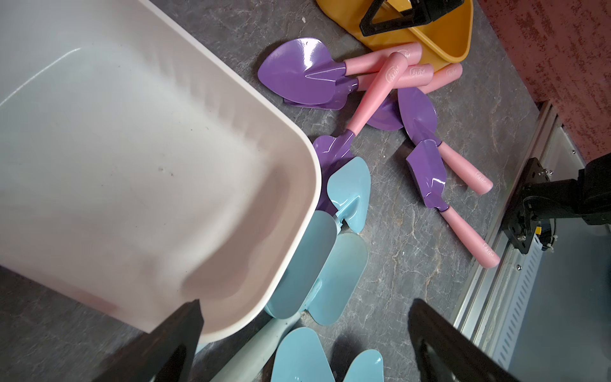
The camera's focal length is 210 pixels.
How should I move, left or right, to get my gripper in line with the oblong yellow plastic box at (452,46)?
Right.
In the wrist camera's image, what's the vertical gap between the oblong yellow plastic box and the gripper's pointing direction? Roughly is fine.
Up: 0.12 m.
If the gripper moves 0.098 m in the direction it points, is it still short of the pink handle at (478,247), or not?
Yes.
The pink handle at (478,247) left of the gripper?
No.
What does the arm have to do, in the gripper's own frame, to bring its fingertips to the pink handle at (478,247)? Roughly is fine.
Right: 0.26 m, down: 0.12 m and forward: 0.18 m.
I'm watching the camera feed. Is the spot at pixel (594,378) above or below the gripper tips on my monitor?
Below.
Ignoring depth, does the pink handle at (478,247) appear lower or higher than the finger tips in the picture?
Higher.
